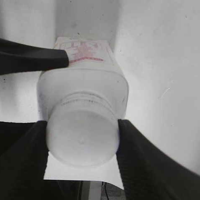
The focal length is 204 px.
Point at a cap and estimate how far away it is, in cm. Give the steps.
Location: (82, 139)
Opposite edges: (80, 92), (84, 166)
Span in pixels = √((84 − 80)² + (166 − 92)²) = 74 px
Actual span ≈ 3.9 cm
Depth = focal length × actual span ÷ span in pixels = 204 × 3.9 ÷ 74 = 10.8 cm
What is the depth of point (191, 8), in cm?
18.0
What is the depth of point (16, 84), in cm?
22.1
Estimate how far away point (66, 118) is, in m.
0.097
